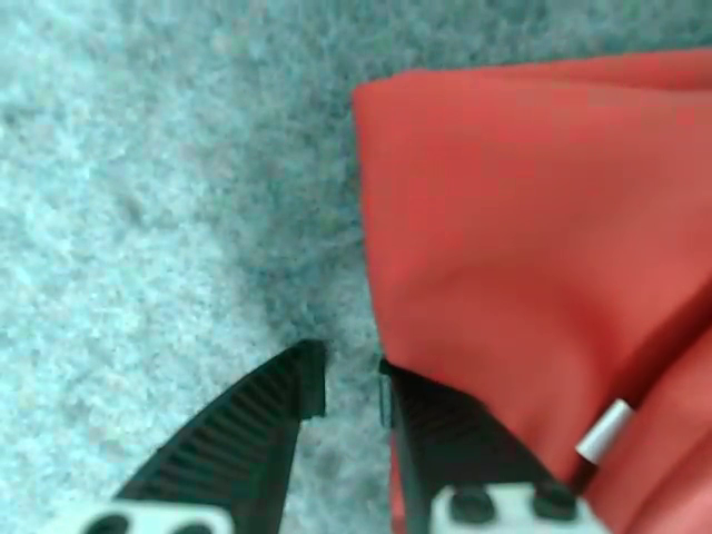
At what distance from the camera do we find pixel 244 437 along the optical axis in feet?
0.291

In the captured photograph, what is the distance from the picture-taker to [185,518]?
0.068m

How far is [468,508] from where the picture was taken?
7.0cm

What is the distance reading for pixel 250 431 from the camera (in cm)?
9.1

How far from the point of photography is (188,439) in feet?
0.288

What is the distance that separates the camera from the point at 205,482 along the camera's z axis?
78 mm

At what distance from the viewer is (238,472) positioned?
8.1cm

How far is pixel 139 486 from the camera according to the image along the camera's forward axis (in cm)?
7.7
